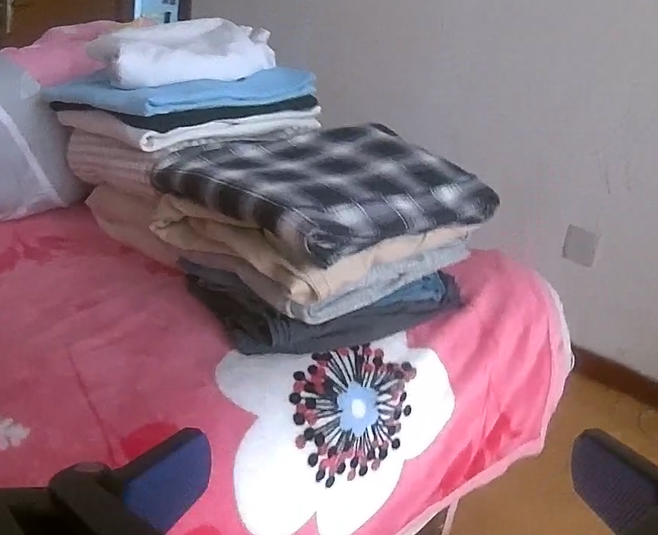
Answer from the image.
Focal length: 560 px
Quick one: depth of the point at (490, 362)?
1: 59.3 centimetres
2: 28.0 centimetres
Answer: 1: 59.3 centimetres
Tell me how far into the scene the point at (377, 418) sits, measured from the camera.
1: 73.4 centimetres
2: 49.1 centimetres
3: 109.9 centimetres
4: 32.8 centimetres
Answer: 2: 49.1 centimetres
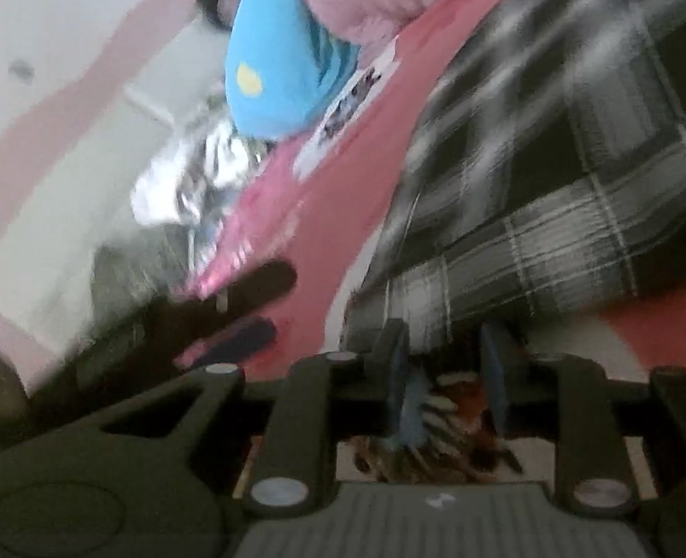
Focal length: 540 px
Quick one: depth of the point at (633, 328)?
1: 7.3 centimetres
2: 13.6 centimetres
3: 3.9 centimetres
4: 2.1 centimetres
Answer: 2: 13.6 centimetres
Tell me how far into the scene the point at (212, 93) sits, measured from the camera.
1: 139.0 centimetres
2: 896.0 centimetres
3: 258.7 centimetres
4: 481.5 centimetres
Answer: 1: 139.0 centimetres
